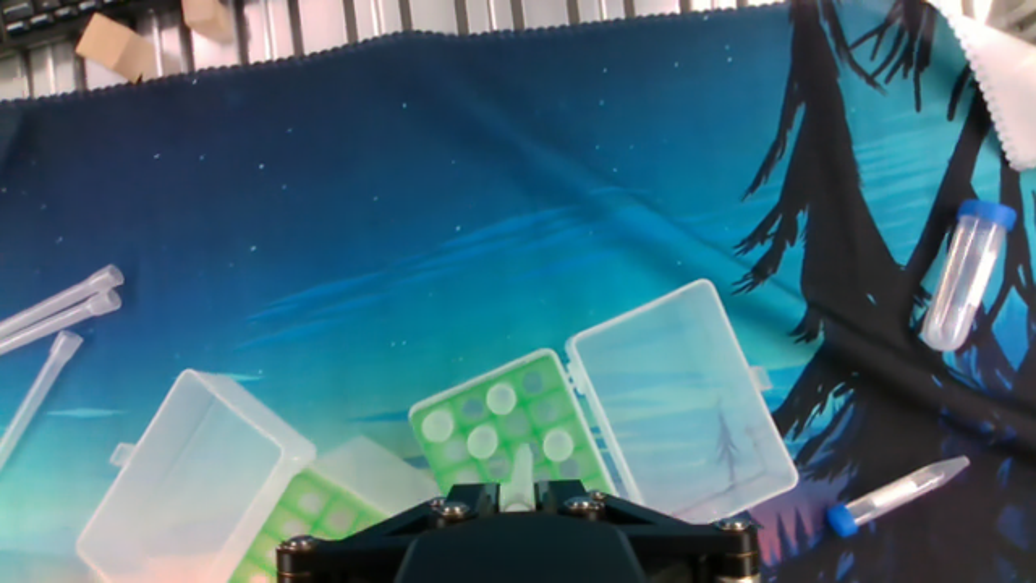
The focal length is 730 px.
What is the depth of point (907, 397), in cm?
51.4
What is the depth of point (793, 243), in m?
0.521
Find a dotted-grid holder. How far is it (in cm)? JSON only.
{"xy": [512, 410], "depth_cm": 38.6}
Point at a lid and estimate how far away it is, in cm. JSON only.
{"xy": [659, 370], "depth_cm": 52.3}
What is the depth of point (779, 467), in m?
0.425
